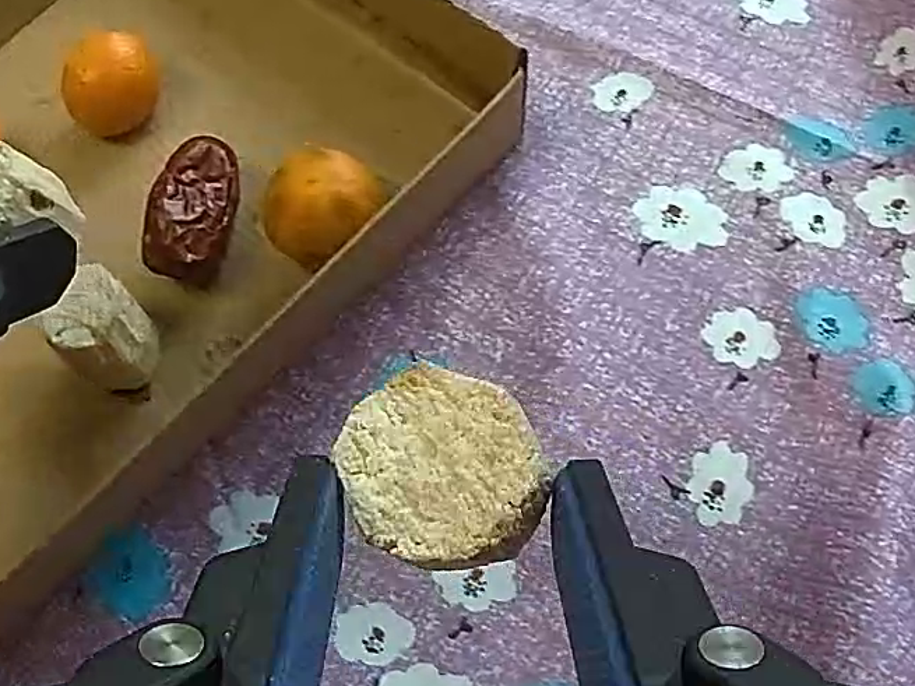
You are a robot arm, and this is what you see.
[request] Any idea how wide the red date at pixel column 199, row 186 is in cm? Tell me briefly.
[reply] Width-wise, the red date at pixel column 199, row 186 comes in at 2.6 cm.
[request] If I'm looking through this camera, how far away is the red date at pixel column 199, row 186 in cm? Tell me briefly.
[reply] The depth of the red date at pixel column 199, row 186 is 24.2 cm.
